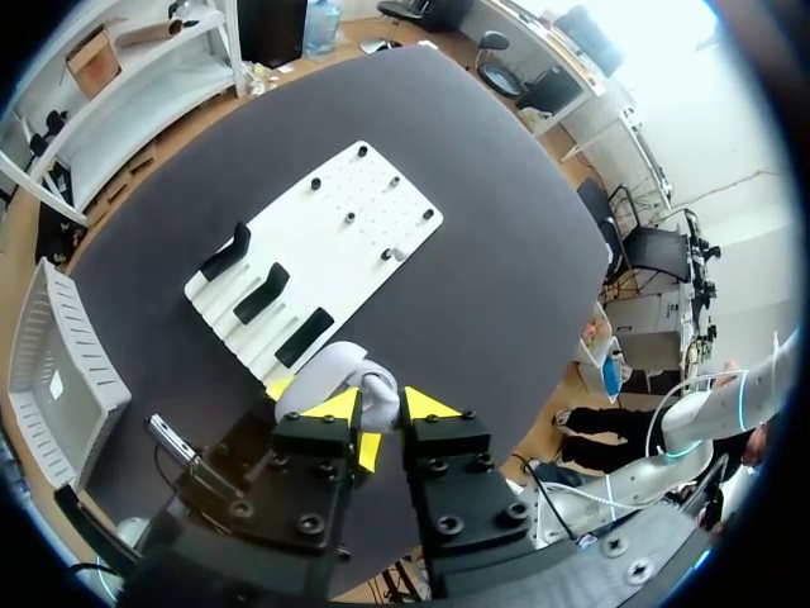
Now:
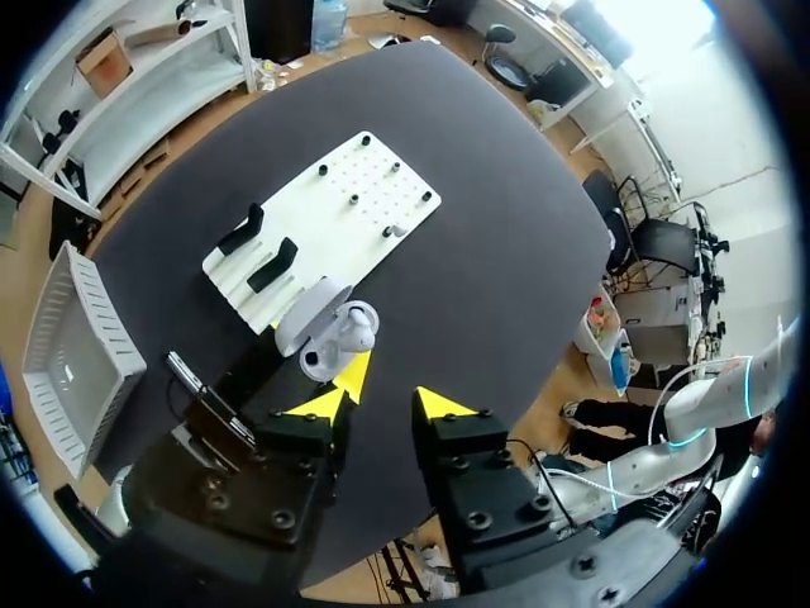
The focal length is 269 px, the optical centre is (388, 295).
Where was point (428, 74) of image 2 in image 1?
[427, 80]
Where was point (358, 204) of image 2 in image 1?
[355, 223]
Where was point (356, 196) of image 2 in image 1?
[352, 214]
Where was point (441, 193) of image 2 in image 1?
[443, 210]
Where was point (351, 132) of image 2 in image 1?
[346, 142]
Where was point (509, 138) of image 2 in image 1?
[510, 150]
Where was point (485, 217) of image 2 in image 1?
[487, 235]
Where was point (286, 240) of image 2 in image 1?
[276, 265]
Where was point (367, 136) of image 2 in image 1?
[364, 146]
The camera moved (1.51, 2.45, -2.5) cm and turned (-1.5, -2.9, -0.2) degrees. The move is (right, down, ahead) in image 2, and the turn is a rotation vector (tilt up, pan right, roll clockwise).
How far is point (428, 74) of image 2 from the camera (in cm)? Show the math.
In image 1: (427, 80)
Lens distortion: too large to triangulate
Depth ≈ 40.0 cm
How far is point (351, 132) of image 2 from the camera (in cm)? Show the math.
In image 1: (346, 142)
Lens distortion: too large to triangulate
Depth ≈ 34.5 cm
